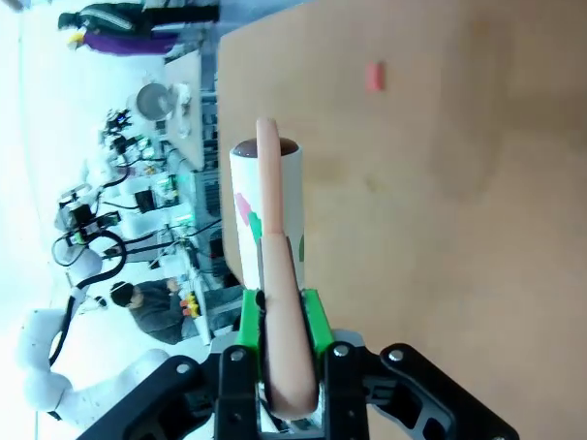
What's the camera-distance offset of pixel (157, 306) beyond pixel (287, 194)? 8.8 feet, approximately.
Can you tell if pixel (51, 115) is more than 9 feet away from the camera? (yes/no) yes
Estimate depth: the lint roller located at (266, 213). Close to 0.6 feet.
